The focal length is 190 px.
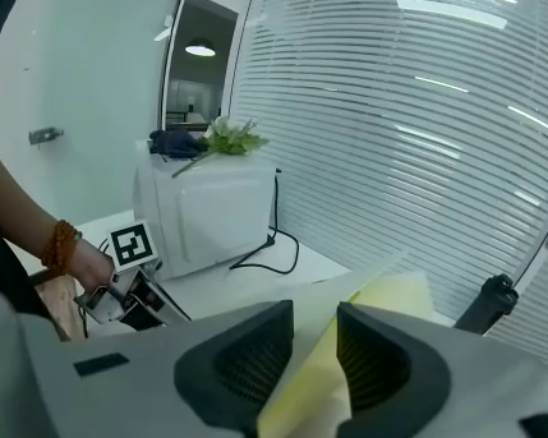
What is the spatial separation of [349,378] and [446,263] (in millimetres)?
485

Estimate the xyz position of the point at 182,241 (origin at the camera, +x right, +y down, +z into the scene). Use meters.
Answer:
(-0.199, 0.050, 0.413)

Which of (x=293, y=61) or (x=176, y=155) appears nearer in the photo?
(x=176, y=155)

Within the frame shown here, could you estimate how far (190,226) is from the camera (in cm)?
40.9

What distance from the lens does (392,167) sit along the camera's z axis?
412mm

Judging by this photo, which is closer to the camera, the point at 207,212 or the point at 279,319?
the point at 279,319

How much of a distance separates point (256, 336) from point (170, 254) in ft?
1.302

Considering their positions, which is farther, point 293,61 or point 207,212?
point 293,61

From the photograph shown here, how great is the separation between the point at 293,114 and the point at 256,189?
287 mm

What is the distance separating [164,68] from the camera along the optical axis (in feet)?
3.592

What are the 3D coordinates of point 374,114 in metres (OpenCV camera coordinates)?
(0.245, -0.267, 0.402)

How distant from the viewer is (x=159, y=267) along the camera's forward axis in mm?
321

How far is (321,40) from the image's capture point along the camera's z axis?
0.424 m

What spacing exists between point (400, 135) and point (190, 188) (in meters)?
0.483

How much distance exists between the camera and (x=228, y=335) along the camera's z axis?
2.90 inches

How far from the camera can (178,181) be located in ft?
1.156

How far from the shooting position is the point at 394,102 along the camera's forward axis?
361mm

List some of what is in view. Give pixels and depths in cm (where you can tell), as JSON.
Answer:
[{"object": "white box", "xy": [206, 212], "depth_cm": 41.7}, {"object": "pale yellow sheet", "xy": [391, 296]}, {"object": "beaded bracelet", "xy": [61, 245]}, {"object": "black cable", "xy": [270, 252]}]
